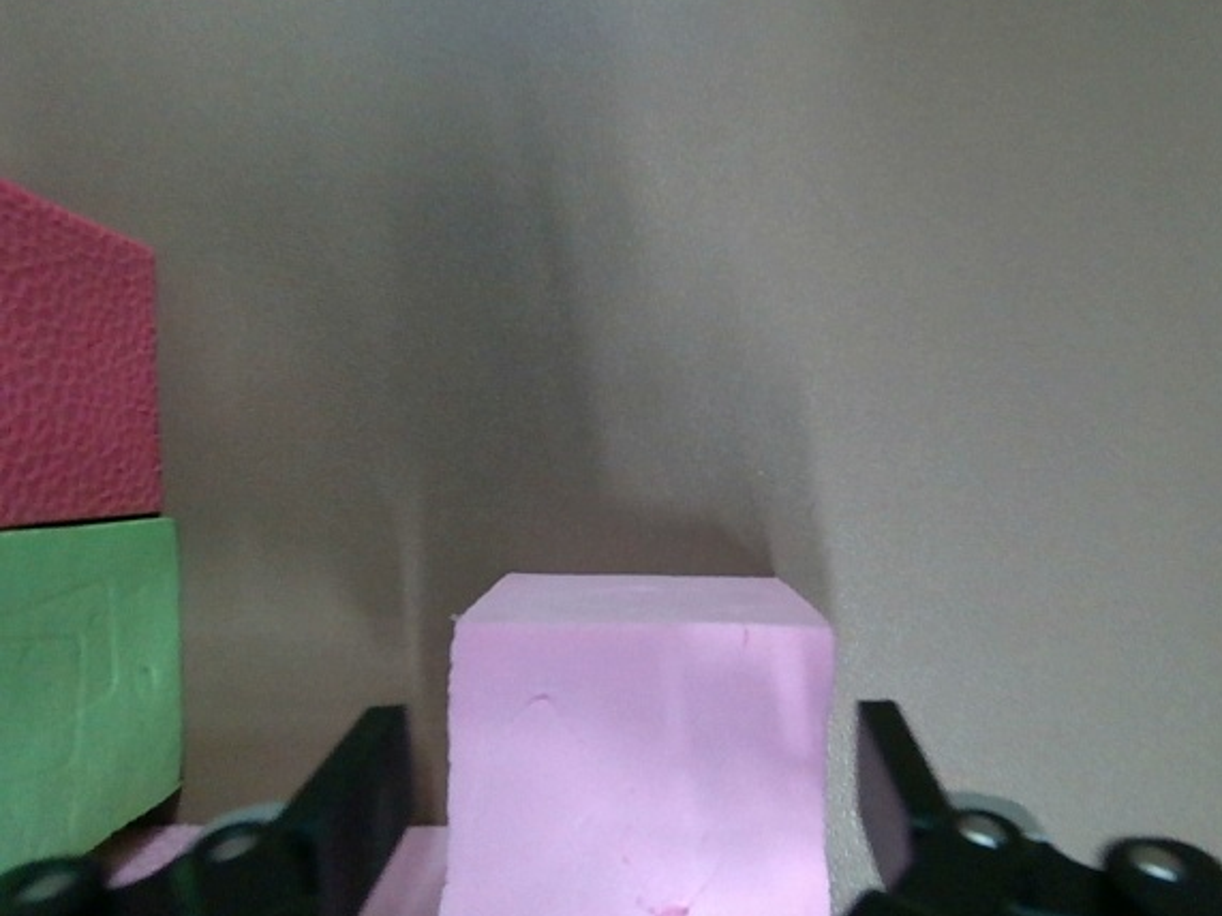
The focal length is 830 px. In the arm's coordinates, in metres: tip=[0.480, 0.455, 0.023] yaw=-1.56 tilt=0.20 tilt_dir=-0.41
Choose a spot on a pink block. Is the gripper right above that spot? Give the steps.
Pink block: at (638, 760)
Going straight down, the gripper lands at: (635, 722)
Gap right in the image ~ 0.000 m
Gap up in the image ~ 0.006 m (as if seen from straight overhead; perspective puts the point's pixel below the landing spot)
Image right, in the arm's axes = (cos(yaw), sin(yaw)) = (cos(-1.56), sin(-1.56)) = (0.011, -1.000)
Image up, in the arm's axes = (-sin(yaw), cos(yaw)) = (1.000, 0.011)
Move = gap right * image right + gap up * image up = 0.000 * (0.011, -1.000) + 0.006 * (1.000, 0.011) = (0.006, 0.000) m
New position = tip + move = (0.480, 0.455) + (0.006, 0.000) = (0.486, 0.455) m
Length of the move = sqrt(0.006**2 + 0.000**2) = 0.006 m
Lined up (within 0.02 m)? 0.006 < 0.02, so yes
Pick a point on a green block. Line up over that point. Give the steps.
Green block: at (86, 675)
Going straight down, the gripper lands at: (635, 722)
Gap right in the image ~ -0.100 m
Gap up in the image ~ 0.013 m
Image right, in the arm's axes = (cos(yaw), sin(yaw)) = (cos(-1.56), sin(-1.56)) = (0.011, -1.000)
Image up, in the arm's axes = (-sin(yaw), cos(yaw)) = (1.000, 0.011)
Move = gap right * image right + gap up * image up = -0.100 * (0.011, -1.000) + 0.013 * (1.000, 0.011) = (0.012, 0.100) m
New position = tip + move = (0.480, 0.455) + (0.012, 0.100) = (0.492, 0.555) m
Length of the move = sqrt(0.012**2 + 0.100**2) = 0.101 m
Lined up before the move (within 0.02 m)? 0.101 >= 0.02, so no
